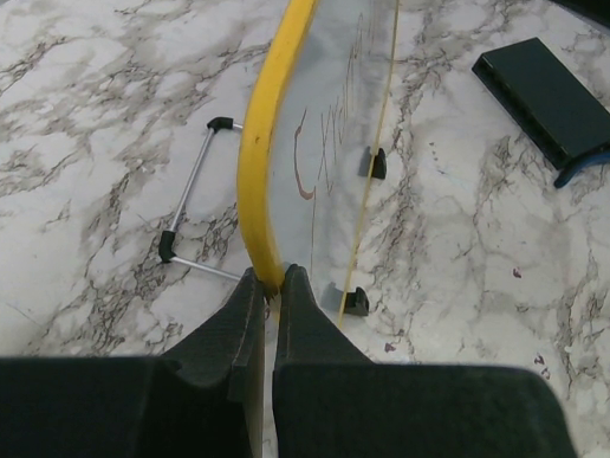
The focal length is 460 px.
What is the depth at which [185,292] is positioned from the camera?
357 millimetres

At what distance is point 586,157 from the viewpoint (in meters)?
0.504

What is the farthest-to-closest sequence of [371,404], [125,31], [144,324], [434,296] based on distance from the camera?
[125,31] → [434,296] → [144,324] → [371,404]

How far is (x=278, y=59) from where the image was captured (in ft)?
0.334

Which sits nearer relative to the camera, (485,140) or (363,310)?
(363,310)

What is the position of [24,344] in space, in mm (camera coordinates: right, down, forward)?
(-195, 80, 317)

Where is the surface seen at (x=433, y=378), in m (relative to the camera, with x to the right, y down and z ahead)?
(0.009, 0.011, 0.034)

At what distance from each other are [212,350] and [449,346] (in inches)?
13.44

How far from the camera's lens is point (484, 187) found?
0.473 metres

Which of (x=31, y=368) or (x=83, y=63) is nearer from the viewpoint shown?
(x=31, y=368)

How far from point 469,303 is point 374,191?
0.132 meters

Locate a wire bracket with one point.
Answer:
(167,245)

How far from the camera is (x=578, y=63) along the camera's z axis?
1.989 ft

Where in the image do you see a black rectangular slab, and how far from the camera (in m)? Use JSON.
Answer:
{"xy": [549, 98], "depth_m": 0.523}

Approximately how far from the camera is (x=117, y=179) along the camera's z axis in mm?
388

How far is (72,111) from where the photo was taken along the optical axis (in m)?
0.409

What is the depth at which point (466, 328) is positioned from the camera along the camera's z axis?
39.7 cm

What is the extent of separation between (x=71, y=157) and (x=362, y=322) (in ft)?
0.921

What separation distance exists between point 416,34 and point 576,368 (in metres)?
0.404
